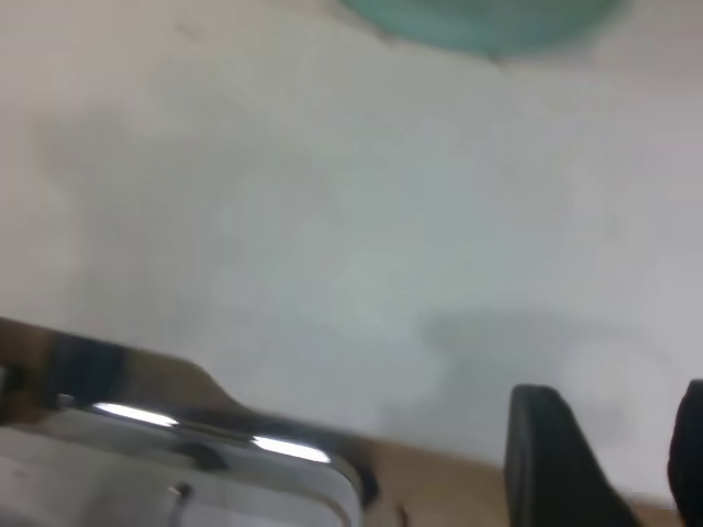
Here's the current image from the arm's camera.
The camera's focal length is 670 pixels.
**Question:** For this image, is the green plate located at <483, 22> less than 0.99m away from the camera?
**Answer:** yep

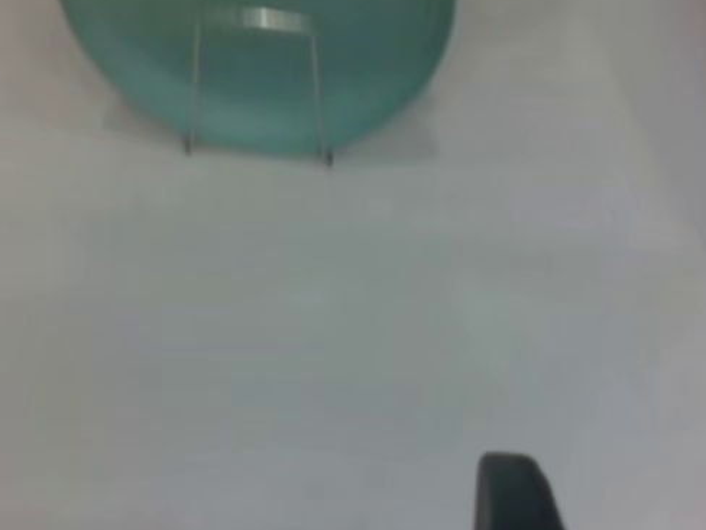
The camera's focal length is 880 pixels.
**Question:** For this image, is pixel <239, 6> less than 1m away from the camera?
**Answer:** yep

